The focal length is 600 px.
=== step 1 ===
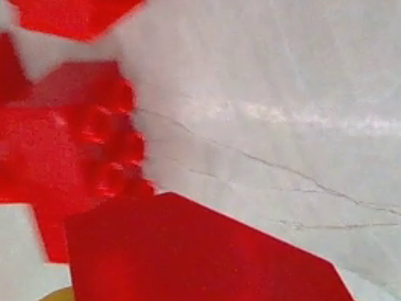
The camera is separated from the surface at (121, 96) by 15.7 cm.
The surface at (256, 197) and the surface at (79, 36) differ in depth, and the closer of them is the surface at (79, 36).
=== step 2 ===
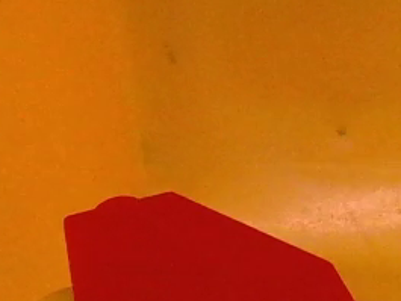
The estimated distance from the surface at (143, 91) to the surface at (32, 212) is 4.2 cm.
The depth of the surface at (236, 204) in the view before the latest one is 17.7 cm.
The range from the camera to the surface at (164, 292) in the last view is 7.6 cm.
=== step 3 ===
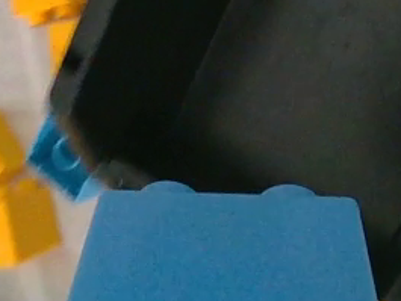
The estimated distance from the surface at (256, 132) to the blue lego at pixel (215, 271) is 17.5 cm.
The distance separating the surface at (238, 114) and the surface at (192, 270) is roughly 17.7 cm.
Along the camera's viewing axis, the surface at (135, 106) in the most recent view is 21.4 cm out.
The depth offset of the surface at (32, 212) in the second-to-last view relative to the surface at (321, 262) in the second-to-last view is 3.0 cm.
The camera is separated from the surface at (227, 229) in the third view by 7.0 cm.
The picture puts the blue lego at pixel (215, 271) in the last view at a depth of 6.5 cm.
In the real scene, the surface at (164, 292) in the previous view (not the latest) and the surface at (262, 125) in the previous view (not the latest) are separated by 6.6 cm, point to point.
